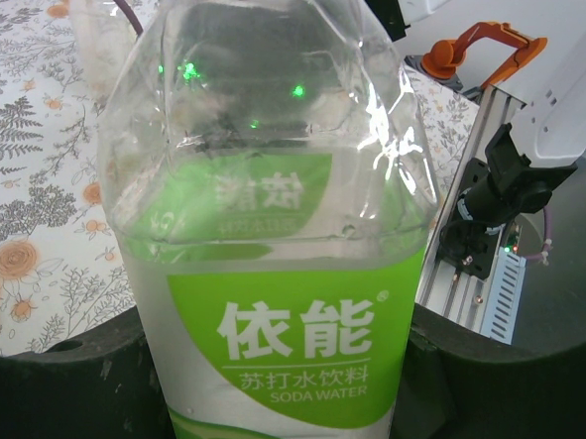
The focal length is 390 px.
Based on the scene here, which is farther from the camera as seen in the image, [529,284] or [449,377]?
[529,284]

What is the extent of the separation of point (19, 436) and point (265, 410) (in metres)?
0.04

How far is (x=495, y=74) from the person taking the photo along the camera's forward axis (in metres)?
0.71

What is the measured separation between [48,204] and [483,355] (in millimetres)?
457

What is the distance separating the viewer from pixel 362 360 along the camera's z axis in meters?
0.07

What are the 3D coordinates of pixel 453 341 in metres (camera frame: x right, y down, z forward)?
(0.031, 0.024, 0.076)

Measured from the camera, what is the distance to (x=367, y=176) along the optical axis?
0.201 feet

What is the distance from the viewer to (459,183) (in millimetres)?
580

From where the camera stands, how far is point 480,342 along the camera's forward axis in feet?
0.25

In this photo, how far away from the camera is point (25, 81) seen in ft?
1.58

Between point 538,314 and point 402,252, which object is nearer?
point 402,252

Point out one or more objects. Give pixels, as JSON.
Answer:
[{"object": "clear bottle", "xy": [106, 36]}]

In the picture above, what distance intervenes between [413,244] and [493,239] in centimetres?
53.1

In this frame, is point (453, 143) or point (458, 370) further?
point (453, 143)

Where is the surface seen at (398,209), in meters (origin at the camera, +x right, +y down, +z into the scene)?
(0.016, -0.002, 0.061)

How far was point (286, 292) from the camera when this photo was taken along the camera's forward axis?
0.199 feet

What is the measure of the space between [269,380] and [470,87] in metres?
0.81

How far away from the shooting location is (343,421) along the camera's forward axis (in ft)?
0.24
